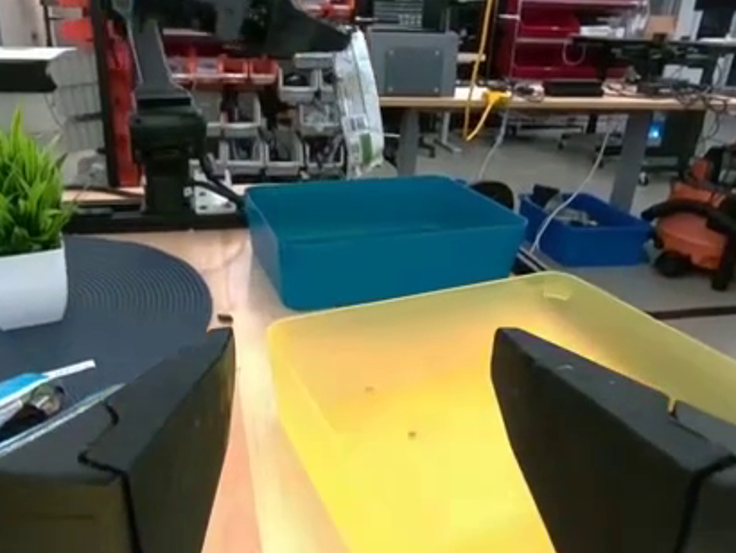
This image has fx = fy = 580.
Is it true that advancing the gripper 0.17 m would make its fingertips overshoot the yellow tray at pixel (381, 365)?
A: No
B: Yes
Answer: A: No
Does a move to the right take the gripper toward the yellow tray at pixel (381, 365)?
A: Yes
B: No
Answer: A: Yes
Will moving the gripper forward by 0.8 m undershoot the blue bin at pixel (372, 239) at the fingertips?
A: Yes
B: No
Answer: B: No
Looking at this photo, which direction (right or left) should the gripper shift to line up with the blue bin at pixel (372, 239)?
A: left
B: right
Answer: B: right
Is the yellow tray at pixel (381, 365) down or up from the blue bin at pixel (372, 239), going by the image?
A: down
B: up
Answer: A: down
